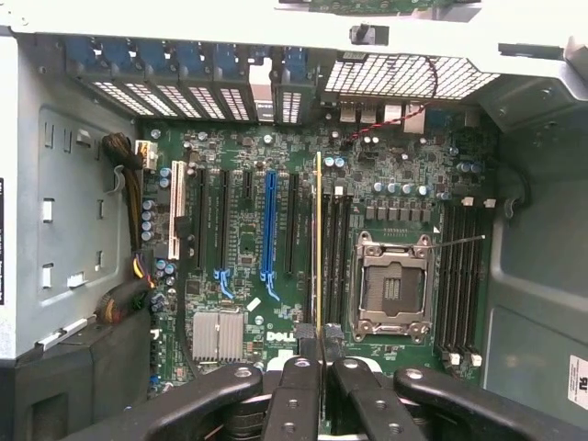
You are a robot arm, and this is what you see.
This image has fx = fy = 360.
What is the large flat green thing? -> A computer motherboard
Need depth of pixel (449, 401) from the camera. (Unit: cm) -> 8.9 centimeters.
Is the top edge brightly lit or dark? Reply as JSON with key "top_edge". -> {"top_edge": "brightly lit"}
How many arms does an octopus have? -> An octopus has eight arms.
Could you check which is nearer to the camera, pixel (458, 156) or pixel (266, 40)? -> Pixel (266, 40).
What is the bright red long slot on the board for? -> The bright long slot is blue, not red; it's for an expansion card.
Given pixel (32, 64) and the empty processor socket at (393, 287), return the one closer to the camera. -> Pixel (32, 64).
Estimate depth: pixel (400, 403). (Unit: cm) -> 8.4 centimeters.
